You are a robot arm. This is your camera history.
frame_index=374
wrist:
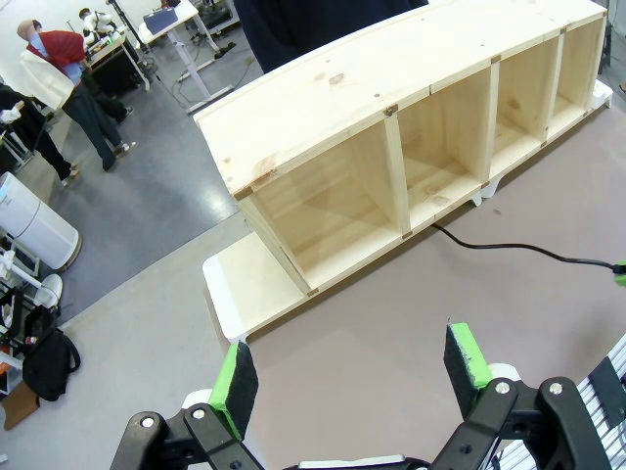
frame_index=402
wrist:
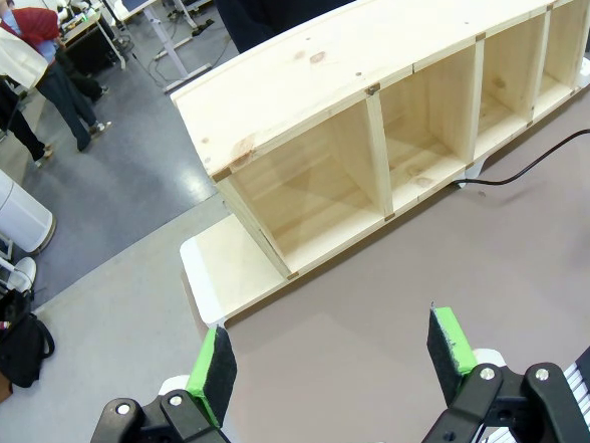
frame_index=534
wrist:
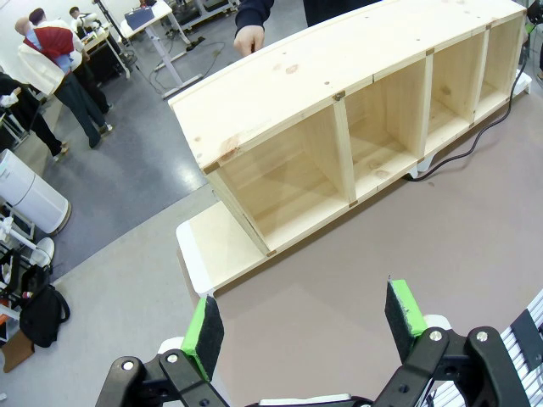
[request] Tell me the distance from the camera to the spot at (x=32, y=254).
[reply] 192.2 cm.
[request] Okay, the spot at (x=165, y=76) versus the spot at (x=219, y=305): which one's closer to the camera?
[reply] The spot at (x=219, y=305).
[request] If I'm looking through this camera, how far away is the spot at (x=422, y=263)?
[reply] 55.7 cm.
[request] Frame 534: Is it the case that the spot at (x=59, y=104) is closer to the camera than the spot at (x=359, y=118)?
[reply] Nope.
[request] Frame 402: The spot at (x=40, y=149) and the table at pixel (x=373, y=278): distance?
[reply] 327.9 cm.
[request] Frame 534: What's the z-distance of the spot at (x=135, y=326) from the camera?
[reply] 151.1 cm.
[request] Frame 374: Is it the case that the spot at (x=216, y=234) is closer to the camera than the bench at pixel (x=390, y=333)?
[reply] Nope.
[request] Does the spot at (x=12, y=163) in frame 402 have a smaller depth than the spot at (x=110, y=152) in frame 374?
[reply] Nope.
